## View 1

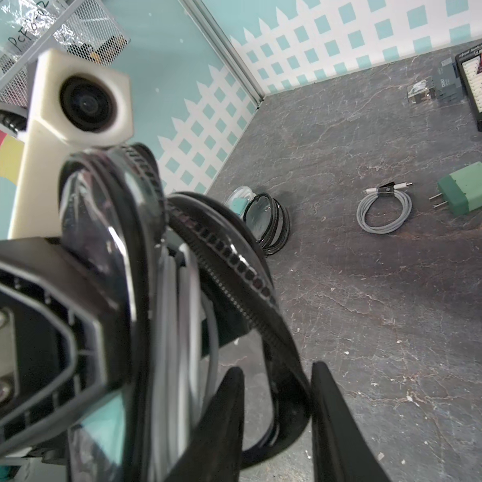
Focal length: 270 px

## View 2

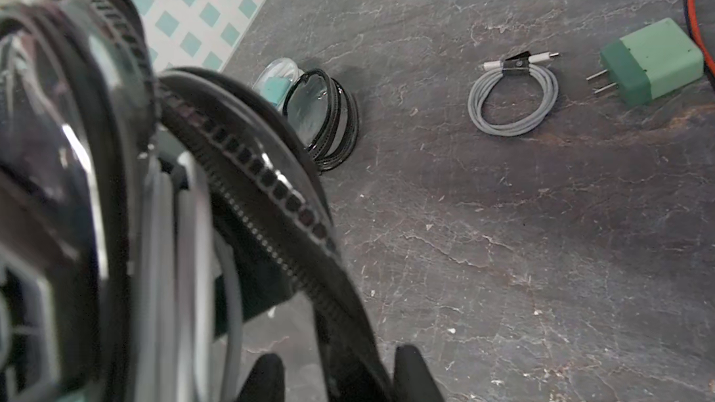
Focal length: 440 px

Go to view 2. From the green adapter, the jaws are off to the left as seen in the photo.
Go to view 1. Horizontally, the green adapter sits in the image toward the right.
